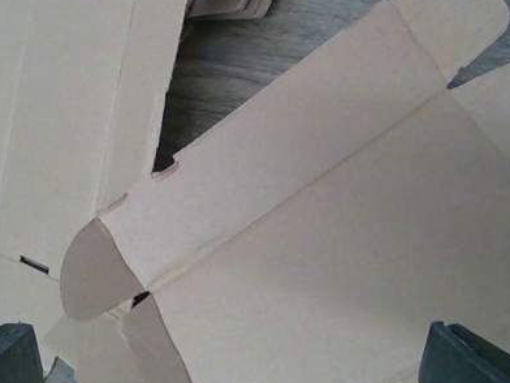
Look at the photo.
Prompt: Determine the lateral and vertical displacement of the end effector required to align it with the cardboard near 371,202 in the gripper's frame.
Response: Right 0.068 m and down 0.046 m

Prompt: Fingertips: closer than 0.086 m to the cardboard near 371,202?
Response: No

